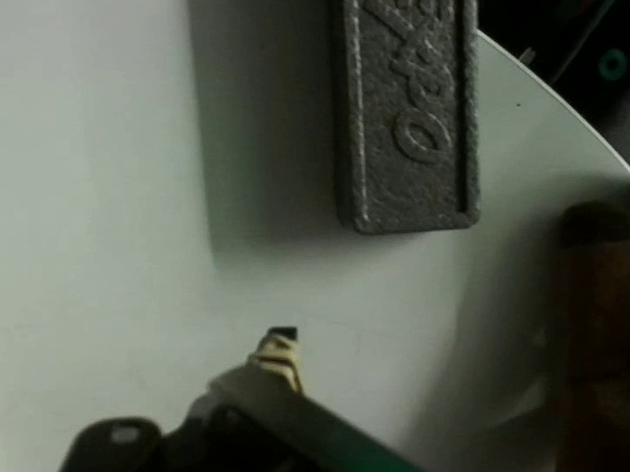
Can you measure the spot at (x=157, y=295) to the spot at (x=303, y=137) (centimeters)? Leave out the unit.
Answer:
8.5
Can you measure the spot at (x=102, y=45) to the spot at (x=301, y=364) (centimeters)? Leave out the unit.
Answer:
14.6
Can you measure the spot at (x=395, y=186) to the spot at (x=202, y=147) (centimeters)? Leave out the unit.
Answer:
7.7
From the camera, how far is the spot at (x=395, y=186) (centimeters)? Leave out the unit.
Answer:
23.4
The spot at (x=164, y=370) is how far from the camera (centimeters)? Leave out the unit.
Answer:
26.1
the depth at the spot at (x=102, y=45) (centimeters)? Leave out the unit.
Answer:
24.7
